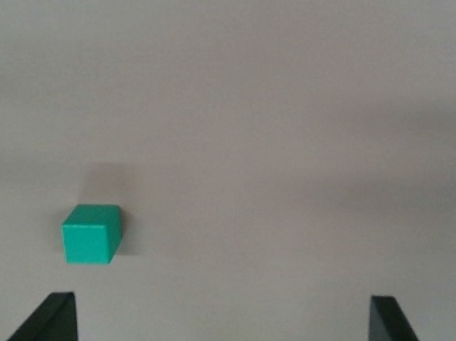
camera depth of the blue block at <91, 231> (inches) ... 21
